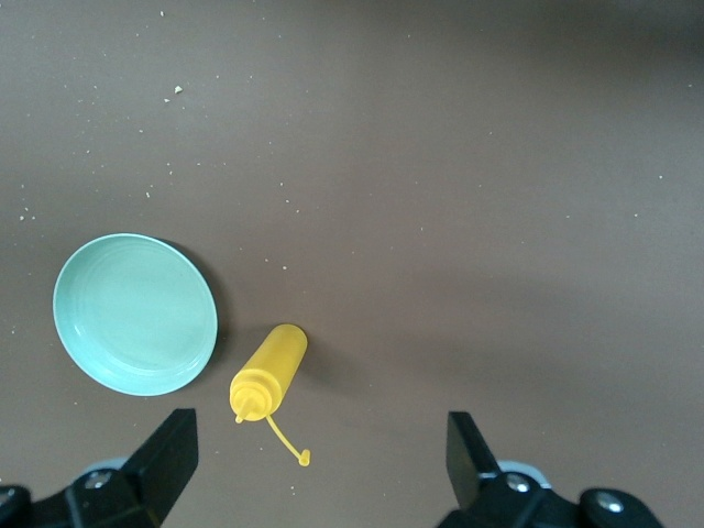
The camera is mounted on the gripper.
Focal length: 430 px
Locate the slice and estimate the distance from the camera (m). I'd need a view that shows the slice, and this one doesn't.
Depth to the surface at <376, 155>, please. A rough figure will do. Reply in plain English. Seen from the camera, the surface at <376, 155> lies at a depth of 0.46 meters.
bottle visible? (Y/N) Y.
